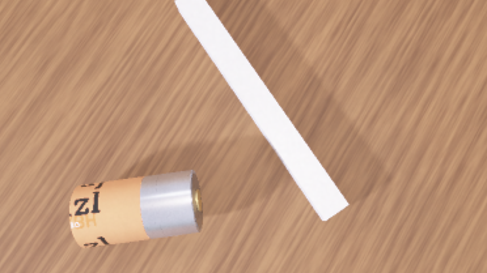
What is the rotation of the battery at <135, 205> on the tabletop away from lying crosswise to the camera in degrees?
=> 7°
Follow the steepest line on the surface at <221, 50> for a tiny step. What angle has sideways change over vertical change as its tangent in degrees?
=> 90°
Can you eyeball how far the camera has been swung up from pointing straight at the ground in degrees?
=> 11°
